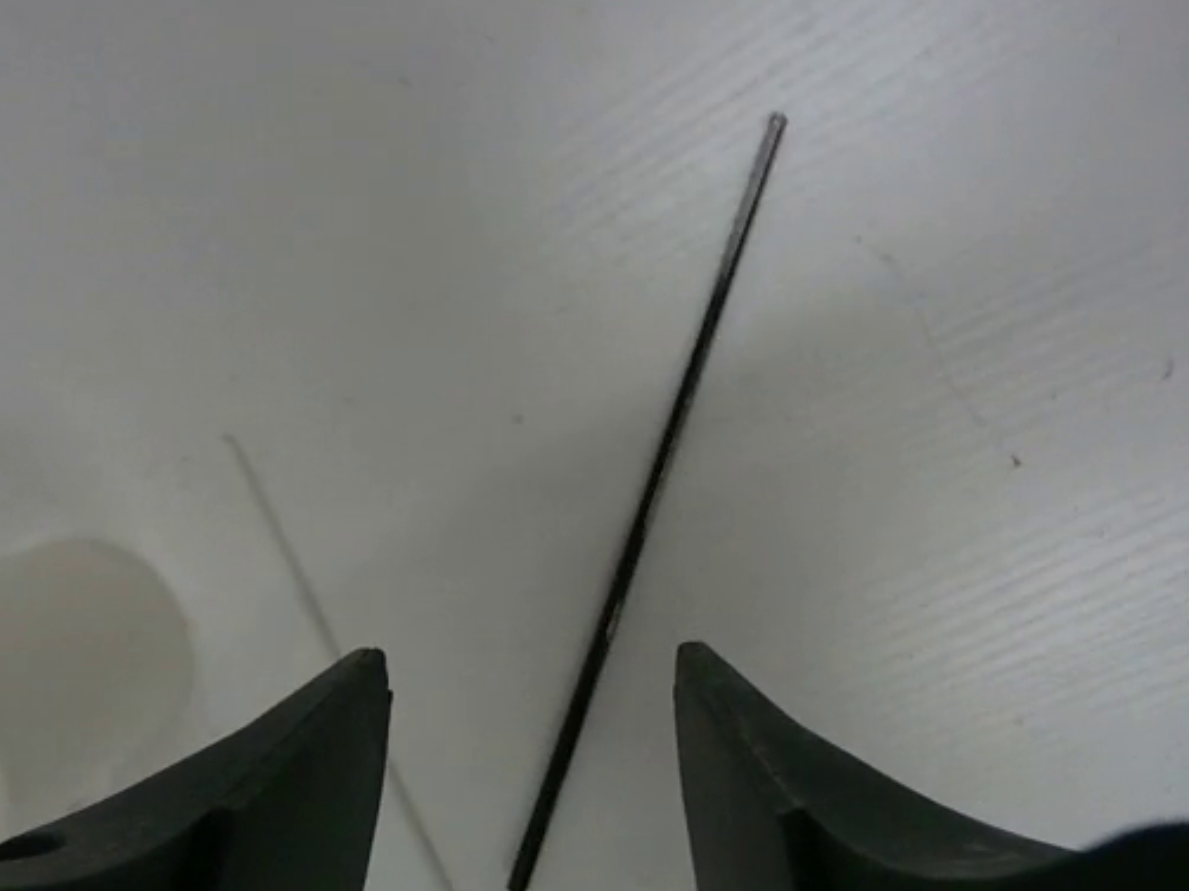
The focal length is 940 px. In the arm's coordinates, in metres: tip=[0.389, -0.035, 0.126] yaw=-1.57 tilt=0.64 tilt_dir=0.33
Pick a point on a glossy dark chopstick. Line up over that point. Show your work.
Glossy dark chopstick: at (631, 555)
Spot straight below the gripper: (635, 515)
Gap right in the image ≈ -0.001 m
Gap up in the image ≈ -0.010 m
Image right, in the arm's axes = (cos(yaw), sin(yaw)) = (cos(-1.57), sin(-1.57)) = (0.001, -1.000)
Image up, in the arm's axes = (-sin(yaw), cos(yaw)) = (1.000, 0.001)
Move = gap right · image right + gap up · image up = -0.001 · (0.001, -1.000) + (-0.010) · (1.000, 0.001) = (-0.010, 0.001) m
Target = tip + move = (0.389, -0.035) + (-0.010, 0.001) = (0.379, -0.034) m
Length of the move = √((-0.010)² + 0.001²) = 0.010 m
Lined up to begin with (within 0.02 m)? 0.010 < 0.02, so yes
